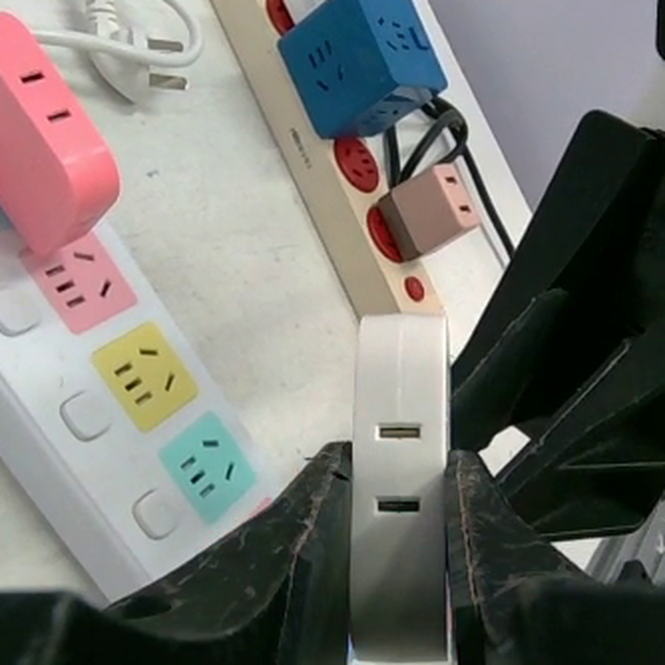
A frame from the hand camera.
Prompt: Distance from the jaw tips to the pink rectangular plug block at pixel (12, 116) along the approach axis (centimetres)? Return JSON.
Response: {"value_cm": 12.0}

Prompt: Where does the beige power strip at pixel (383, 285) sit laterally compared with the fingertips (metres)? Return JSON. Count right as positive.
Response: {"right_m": -0.025}

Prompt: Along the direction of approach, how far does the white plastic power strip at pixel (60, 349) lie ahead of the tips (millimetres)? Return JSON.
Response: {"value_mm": 94}

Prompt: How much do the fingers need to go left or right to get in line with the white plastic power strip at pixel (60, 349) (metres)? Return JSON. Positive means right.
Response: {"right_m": -0.123}

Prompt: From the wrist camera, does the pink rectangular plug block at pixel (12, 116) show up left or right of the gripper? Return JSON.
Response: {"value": "left"}

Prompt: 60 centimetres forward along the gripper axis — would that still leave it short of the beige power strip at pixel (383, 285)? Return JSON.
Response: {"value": false}

